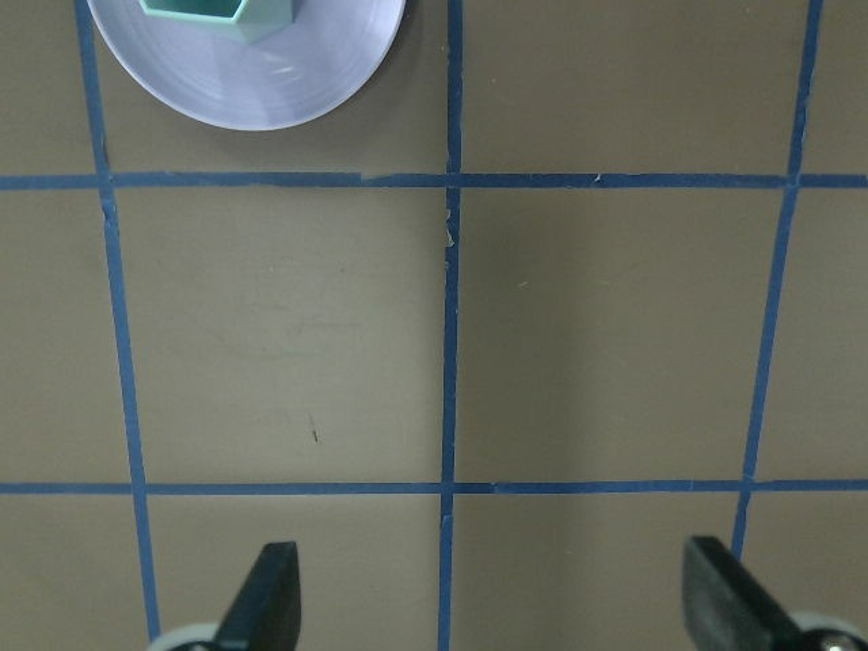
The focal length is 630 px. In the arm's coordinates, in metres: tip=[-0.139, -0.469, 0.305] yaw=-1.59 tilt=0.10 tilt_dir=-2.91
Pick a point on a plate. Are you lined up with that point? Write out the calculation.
Plate: pixel (257, 83)
Going straight down, the gripper lands at: (446, 317)
Error right in the image ≈ -0.123 m
Error up in the image ≈ 0.164 m
Image right, in the arm's axes = (cos(yaw), sin(yaw)) = (cos(-1.59), sin(-1.59)) = (-0.019, -1.000)
Image up, in the arm's axes = (-sin(yaw), cos(yaw)) = (1.000, -0.019)
Move = error right * image right + error up * image up = -0.123 * (-0.019, -1.000) + 0.164 * (1.000, -0.019) = (0.166, 0.120) m
Target = tip + move = (-0.139, -0.469) + (0.166, 0.120) = (0.027, -0.349) m
Distance to move = sqrt(0.166^2 + 0.120^2) = 0.205 m
Lined up (within 0.02 m)? 0.205 >= 0.02, so no
